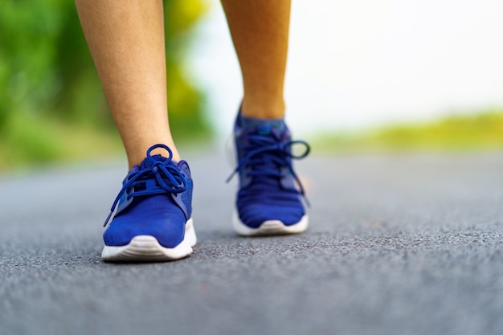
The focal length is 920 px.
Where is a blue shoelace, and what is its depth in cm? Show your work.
Position in the image: (151, 173)
Opposite edges: (103, 224), (175, 167)
Size in pixels = sqrt((175 - 103)**2 + (224 - 167)**2) = 92 px
Real size ~ 10.4 cm
Distance = focal length * real size / size in pixels = 920 * 10.4 / 92 = 104.0 cm
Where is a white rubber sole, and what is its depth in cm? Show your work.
Position in the image: (151, 248)
Opposite edges: (101, 257), (196, 241)
Size in pixels = sqrt((196 - 101)**2 + (257 - 241)**2) = 96 px
Real size ~ 10.1 cm
Distance = focal length * real size / size in pixels = 920 * 10.1 / 96 = 96.8 cm
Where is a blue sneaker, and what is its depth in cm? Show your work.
Position in the image: (267, 181)
Opposite edges: (259, 120), (272, 234)
Size in pixels = sqrt((272 - 259)**2 + (234 - 120)**2) = 115 px
Real size ~ 15.2 cm
Distance = focal length * real size / size in pixels = 920 * 15.2 / 115 = 121.6 cm
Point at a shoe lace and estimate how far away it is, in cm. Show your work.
Position in the image: (271, 158)
Opposite edges: (244, 156), (304, 157)
Size in pixels = sqrt((304 - 244)**2 + (157 - 156)**2) = 60 px
Real size ~ 8.0 cm
Distance = focal length * real size / size in pixels = 920 * 8.0 / 60 = 122.7 cm
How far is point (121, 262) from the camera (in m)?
0.982
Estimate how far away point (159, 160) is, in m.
1.051
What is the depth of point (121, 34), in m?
1.054
